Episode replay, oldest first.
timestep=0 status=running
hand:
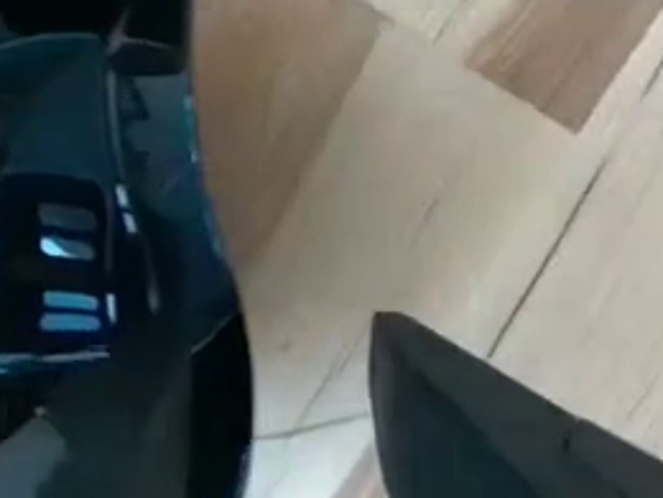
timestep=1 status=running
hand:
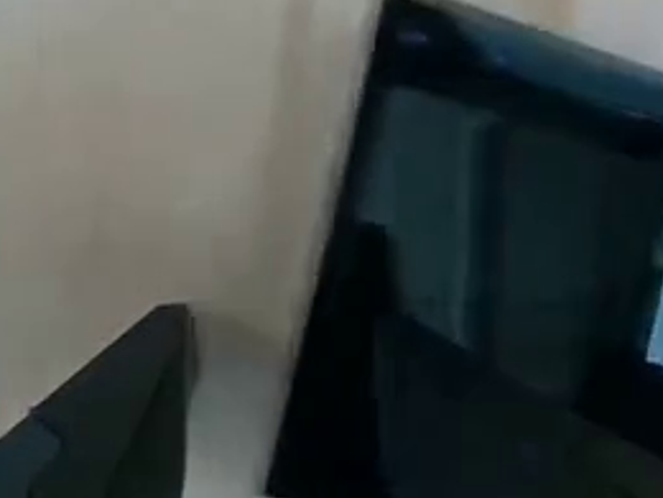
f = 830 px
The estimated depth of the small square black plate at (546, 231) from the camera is 11.5 cm.
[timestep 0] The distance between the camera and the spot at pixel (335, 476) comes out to 13.7 cm.
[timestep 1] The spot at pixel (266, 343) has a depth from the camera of 10.3 cm.
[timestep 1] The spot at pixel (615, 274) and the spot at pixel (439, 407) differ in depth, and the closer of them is the spot at pixel (439, 407).
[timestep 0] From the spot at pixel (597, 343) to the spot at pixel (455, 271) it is 2.6 cm.
